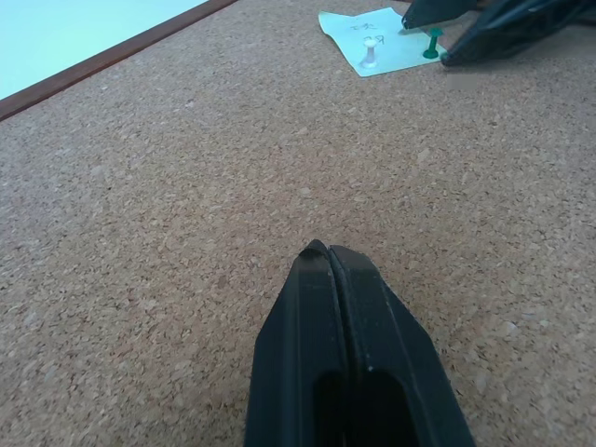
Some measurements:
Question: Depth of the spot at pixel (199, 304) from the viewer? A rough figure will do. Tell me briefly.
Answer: It's roughly 103 millimetres from the lens.

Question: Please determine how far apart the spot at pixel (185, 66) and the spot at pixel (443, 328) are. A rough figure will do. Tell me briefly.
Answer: It comes to 187 millimetres.

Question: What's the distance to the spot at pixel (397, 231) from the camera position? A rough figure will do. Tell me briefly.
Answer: The depth is 113 millimetres.

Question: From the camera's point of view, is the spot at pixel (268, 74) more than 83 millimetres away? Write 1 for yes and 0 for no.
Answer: 1

